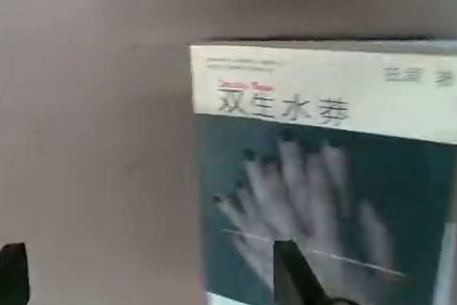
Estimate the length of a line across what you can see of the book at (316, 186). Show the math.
Physical span ~ 16.6 cm
Edges: (201, 188), (454, 185)
Span in pixels = sqrt((454 - 201)**2 + (188 - 185)**2) = 253 px
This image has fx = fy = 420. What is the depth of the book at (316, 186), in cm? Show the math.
Distance = focal length * physical span / span in pixels = 420 * 16.6 / 253 = 27.6 cm
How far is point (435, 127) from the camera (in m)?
0.234
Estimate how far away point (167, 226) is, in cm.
41.4
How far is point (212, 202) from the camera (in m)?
0.325
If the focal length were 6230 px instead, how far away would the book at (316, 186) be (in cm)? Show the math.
Distance = focal length * physical span / span in pixels = 6230 * 16.6 / 253 = 408.8 cm
